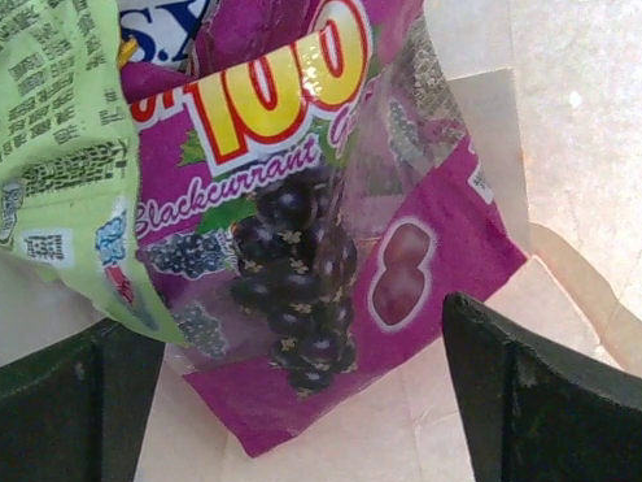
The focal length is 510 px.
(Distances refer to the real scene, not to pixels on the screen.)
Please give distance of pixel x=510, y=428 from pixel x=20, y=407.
8.7 cm
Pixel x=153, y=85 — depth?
13.8 cm
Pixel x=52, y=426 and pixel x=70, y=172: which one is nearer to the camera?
Pixel x=52, y=426
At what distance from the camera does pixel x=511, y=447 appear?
10.0 cm
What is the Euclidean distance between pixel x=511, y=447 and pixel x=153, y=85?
12.4 cm
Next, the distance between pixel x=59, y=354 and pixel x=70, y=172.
4.2 cm
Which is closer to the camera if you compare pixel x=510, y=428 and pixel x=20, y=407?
Pixel x=20, y=407
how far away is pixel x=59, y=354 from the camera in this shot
9.5 cm
